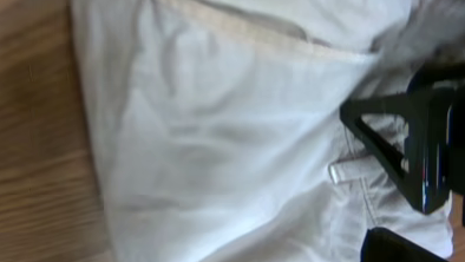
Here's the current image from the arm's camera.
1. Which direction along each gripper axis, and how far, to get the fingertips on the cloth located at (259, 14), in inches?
The gripper should go 1.8in right, 0.9in up and 6.0in forward.
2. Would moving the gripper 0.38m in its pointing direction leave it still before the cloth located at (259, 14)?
Nope.
